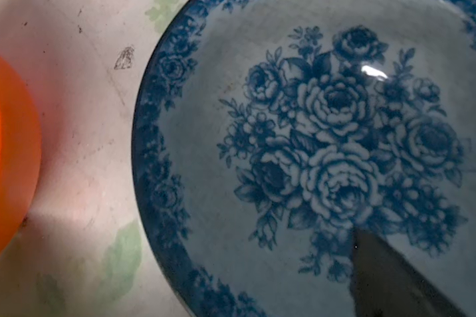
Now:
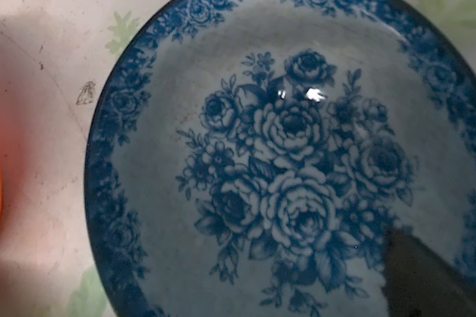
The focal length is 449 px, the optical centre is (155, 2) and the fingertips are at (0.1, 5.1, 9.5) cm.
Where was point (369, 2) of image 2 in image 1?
out of view
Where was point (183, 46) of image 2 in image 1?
[233, 16]
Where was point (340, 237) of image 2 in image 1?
[381, 213]
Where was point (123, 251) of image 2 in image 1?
[168, 212]
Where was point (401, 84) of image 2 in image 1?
[460, 64]
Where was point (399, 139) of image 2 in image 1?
[450, 121]
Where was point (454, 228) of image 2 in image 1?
out of view
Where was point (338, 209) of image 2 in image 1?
[381, 185]
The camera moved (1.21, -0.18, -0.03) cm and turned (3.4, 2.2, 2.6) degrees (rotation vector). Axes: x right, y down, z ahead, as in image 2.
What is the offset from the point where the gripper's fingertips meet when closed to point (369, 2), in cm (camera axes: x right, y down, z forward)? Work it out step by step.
In image 1: out of view, so can't triangulate
Depth ≈ 13.2 cm
Right of the camera = (x − centre x) × depth ÷ focal length = (369 − 155) × 13.2 ÷ 449 = 6.3 cm
Down from the camera = (y − centre y) × depth ÷ focal length = (2 − 2) × 13.2 ÷ 449 = 0.0 cm
Offset = (right, down, depth) − fingertips = (6.3, 0.0, 13.2) − (0.1, 5.1, 9.5) = (6.2, -5.1, 3.7) cm
Between the fingers? no
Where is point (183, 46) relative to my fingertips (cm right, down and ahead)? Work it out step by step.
In image 1: (233, 16)
Lens distortion: small
With the camera's turn undone = (233, 16) rotated by (-3.4, -2.2, -2.6) degrees = (217, 39)
Disparity in x = 217 − 183 = 34 px
Pixels from centre = 217 − 155 = 62 px
Depth = (focal length × move right − pixels from centre × move ahead) ÷ disparity = (449 × 1.21 − 62 × (-0.03)) ÷ 34 = (543.29 − (-1.86)) ÷ 34 = 545.15 ÷ 34 = 16.0 cm
Right of the camera = (x − centre x) × depth ÷ focal length = (183 − 155) × 16.0 ÷ 449 = 1.0 cm
Down from the camera = (y − centre y) × depth ÷ focal length = (46 − 2) × 16.0 ÷ 449 = 1.6 cm
Offset = (right, down, depth) − fingertips = (1.0, 1.6, 16.0) − (0.1, 5.1, 9.5) = (0.9, -3.5, 6.5) cm
Between the fingers? no
